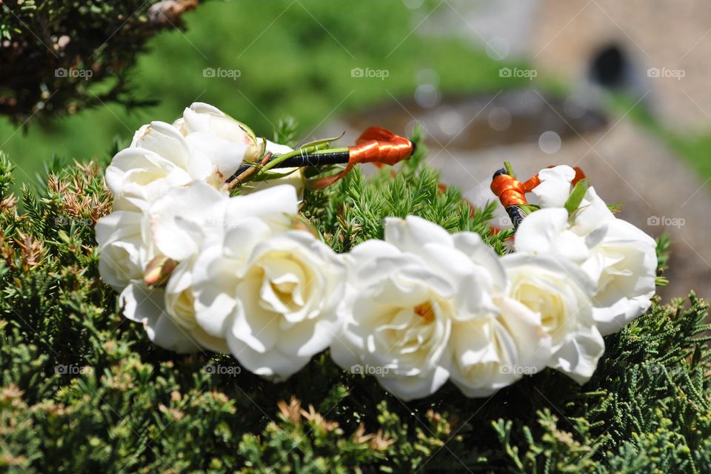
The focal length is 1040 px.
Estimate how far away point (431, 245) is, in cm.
32.8
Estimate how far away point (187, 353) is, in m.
0.36
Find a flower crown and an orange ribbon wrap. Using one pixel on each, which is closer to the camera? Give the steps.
Flower crown: pixel (371, 294), depth ≈ 32.6 cm
Orange ribbon wrap: pixel (372, 152), depth ≈ 41.5 cm
Compare the depths: 32.6 < 41.5
Closer to the camera: flower crown
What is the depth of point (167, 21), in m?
0.55
